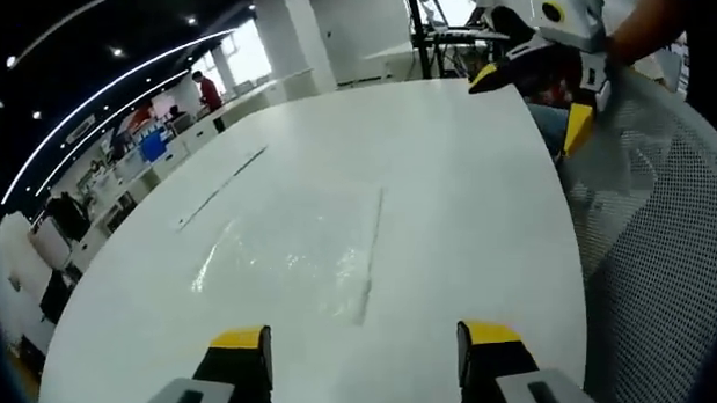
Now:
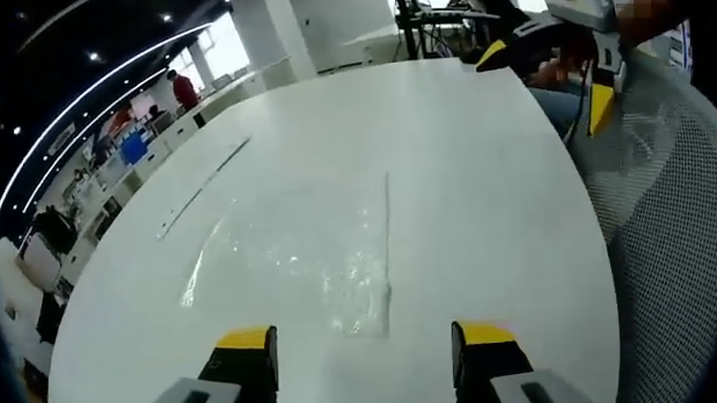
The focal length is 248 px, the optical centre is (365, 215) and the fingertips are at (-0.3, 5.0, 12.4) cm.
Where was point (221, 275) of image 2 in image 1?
[230, 269]
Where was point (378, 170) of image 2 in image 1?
[379, 182]
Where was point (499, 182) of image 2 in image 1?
[485, 196]
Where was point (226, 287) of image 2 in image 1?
[233, 279]
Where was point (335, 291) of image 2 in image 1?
[329, 286]
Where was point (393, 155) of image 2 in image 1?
[395, 169]
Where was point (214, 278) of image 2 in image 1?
[224, 271]
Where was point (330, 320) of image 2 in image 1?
[325, 315]
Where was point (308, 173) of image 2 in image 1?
[317, 182]
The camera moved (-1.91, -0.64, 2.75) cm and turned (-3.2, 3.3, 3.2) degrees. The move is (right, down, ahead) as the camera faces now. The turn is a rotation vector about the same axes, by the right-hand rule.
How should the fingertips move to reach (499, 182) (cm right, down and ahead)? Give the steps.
Same point in image 1: (485, 196)
Lens distortion: too large to triangulate
Depth by eye: about 21.4 cm
Right of the camera: about 13.1 cm
Down from the camera: about -3.2 cm
From the fingertips = (right, down, depth) - fingertips = (13.1, -3.2, 21.4) - (-0.3, 5.0, 12.4) = (13.4, -8.2, 9.0) cm
Between the fingers? no
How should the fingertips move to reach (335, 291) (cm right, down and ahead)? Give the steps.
Same point in image 1: (329, 286)
Lens distortion: small
With the camera's turn undone = (329, 286) rotated by (3.2, -3.3, -3.2) degrees = (319, 274)
Disparity in y = 274 - 291 = -17 px
Pixels from centre = 274 - 215 = 59 px
Depth = (focal length * move down - pixels from centre * move ahead) / disparity = (248 * (-0.64) - 59 * 2.75) / (-17) = (-158.72 - 162.25) / (-17) = -320.97 / (-17) = 18.9 cm
Right of the camera: about -2.4 cm
Down from the camera: about 6.0 cm
From the fingertips = (right, down, depth) - fingertips = (-2.4, 6.0, 18.9) - (-0.3, 5.0, 12.4) = (-2.1, 1.0, 6.5) cm
Between the fingers? no
